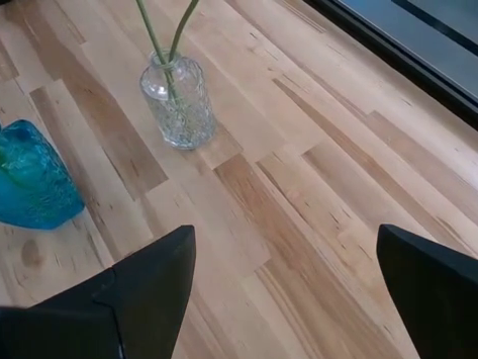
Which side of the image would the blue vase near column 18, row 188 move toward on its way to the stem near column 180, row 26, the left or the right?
Right
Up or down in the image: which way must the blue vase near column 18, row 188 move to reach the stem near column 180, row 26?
Up
